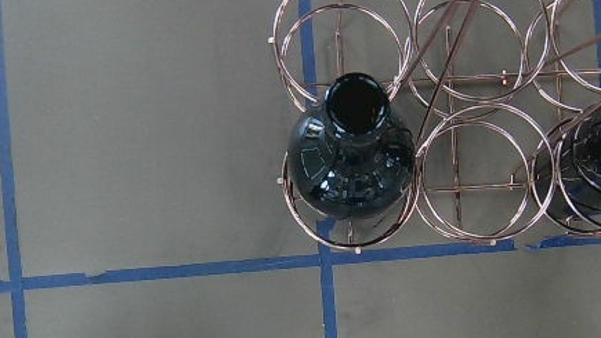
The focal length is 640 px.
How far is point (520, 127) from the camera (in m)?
0.514
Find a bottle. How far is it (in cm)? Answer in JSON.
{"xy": [353, 148], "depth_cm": 28.4}
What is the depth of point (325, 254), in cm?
51.1
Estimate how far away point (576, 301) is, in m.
0.520
